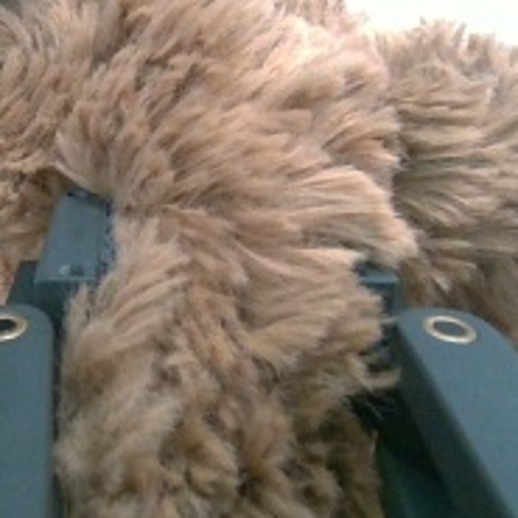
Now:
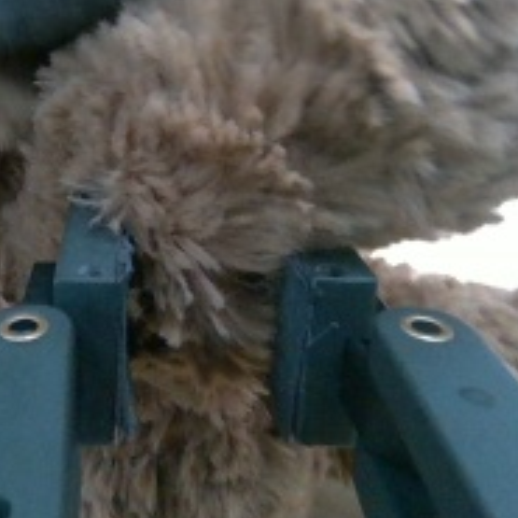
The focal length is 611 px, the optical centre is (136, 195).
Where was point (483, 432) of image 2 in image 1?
on the gripper
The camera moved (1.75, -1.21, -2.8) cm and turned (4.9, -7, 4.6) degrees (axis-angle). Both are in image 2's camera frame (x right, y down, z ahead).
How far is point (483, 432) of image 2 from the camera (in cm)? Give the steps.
Match in image 1: it moves with the camera, so can't triangulate
Depth by eye ≈ 5.6 cm
